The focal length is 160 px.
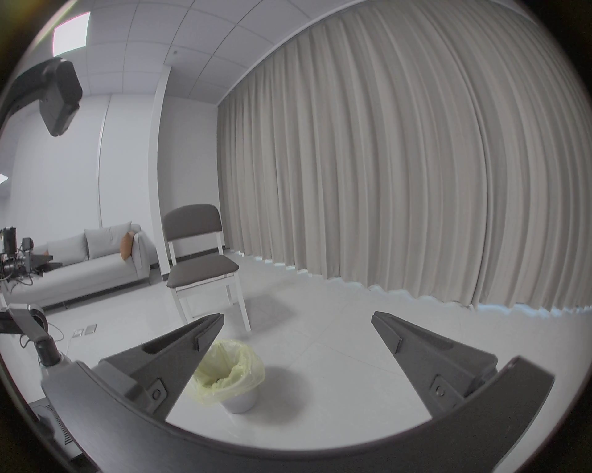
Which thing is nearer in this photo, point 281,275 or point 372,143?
point 372,143

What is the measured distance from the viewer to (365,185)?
1138mm

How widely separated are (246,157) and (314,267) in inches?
69.73

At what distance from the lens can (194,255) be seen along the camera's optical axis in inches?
101.01

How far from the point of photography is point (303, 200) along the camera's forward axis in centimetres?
165.9

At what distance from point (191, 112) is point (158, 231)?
7.875ft

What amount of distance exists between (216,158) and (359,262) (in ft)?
10.081

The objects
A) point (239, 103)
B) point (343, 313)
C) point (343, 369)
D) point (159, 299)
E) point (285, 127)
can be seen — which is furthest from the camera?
point (239, 103)

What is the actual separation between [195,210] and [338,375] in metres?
1.244

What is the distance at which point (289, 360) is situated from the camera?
66.8cm

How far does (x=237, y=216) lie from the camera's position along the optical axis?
250.6 cm

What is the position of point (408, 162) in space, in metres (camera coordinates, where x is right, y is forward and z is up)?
(0.802, 0.925, 0.524)

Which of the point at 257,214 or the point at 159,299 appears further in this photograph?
the point at 257,214

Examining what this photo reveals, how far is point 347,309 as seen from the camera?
1037mm

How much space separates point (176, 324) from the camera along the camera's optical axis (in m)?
0.892

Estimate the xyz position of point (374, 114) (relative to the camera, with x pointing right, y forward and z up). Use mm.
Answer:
(619, 978, 959)

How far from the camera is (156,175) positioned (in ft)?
4.852

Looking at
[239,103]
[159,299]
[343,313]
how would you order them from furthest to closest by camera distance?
[239,103], [159,299], [343,313]

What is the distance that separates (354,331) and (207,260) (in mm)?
989

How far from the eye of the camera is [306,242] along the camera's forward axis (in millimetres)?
1646

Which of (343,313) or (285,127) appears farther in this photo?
(285,127)

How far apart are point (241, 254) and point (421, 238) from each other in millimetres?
2601

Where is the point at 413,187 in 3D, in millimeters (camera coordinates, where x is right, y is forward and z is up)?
(822, 935, 340)
